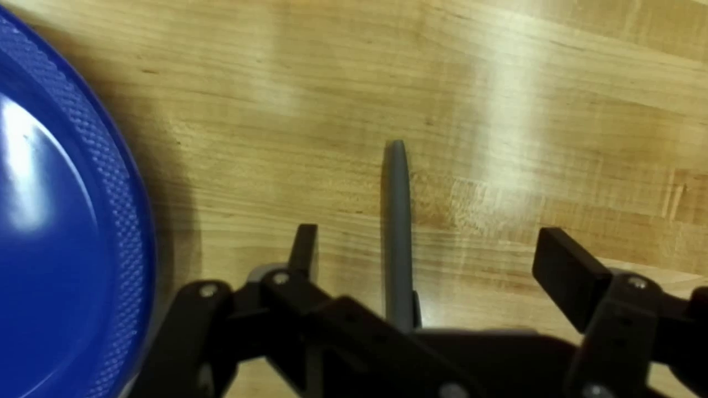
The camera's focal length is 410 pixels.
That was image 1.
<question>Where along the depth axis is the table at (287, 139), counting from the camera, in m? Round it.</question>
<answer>roughly 0.18m</answer>
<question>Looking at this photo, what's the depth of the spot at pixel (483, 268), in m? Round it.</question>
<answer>roughly 0.20m</answer>
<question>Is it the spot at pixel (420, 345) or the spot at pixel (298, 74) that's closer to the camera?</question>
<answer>the spot at pixel (420, 345)</answer>
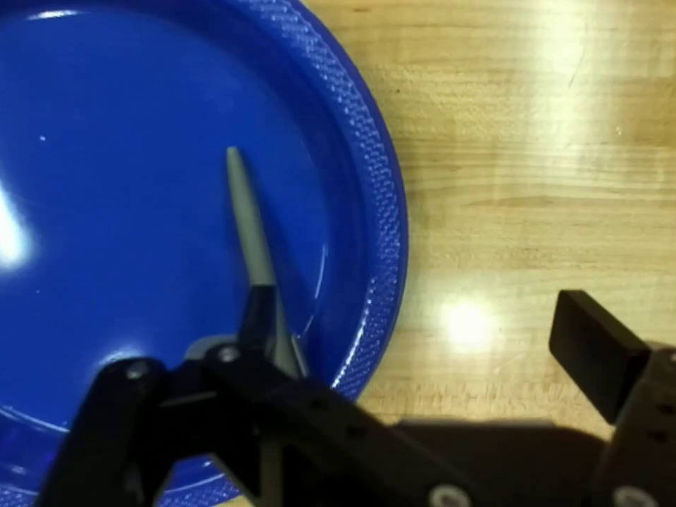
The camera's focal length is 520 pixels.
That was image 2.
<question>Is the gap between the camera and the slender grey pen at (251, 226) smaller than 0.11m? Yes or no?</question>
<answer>no</answer>
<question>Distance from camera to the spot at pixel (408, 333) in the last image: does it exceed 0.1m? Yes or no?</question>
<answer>yes</answer>
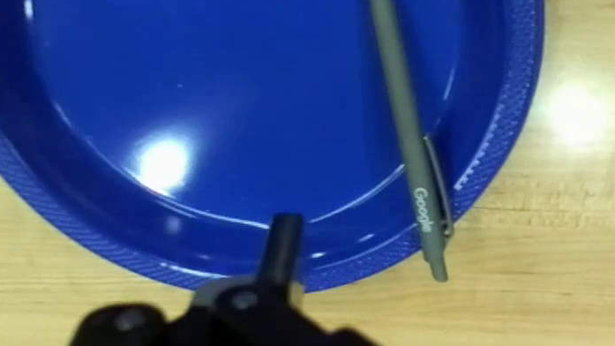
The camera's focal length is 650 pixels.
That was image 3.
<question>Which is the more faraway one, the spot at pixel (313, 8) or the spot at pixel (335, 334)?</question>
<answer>the spot at pixel (313, 8)</answer>
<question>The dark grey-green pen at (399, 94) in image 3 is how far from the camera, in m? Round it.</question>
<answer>roughly 0.26m</answer>
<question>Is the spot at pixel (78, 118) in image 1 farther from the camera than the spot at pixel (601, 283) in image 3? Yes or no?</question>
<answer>no</answer>
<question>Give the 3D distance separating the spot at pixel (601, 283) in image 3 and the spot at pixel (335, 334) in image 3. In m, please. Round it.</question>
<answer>roughly 0.26m</answer>
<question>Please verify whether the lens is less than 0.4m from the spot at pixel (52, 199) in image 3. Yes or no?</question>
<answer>yes</answer>
